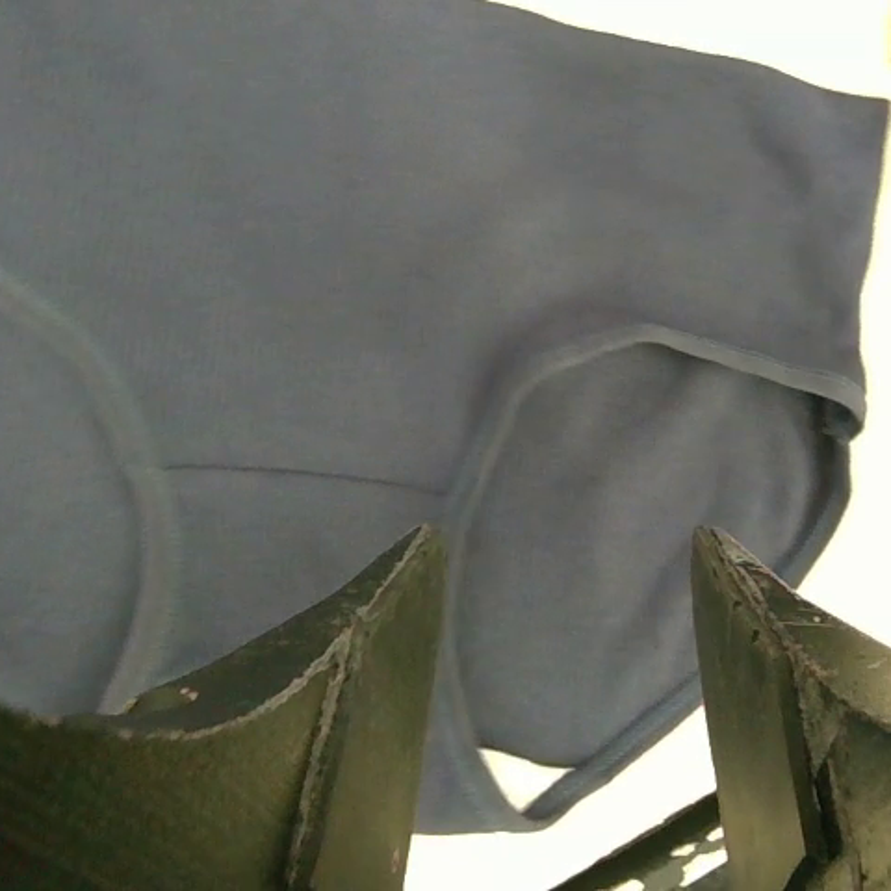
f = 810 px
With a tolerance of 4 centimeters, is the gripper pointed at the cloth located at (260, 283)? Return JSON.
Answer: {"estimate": false}
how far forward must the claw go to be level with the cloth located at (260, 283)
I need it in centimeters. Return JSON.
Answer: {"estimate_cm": 7.1}
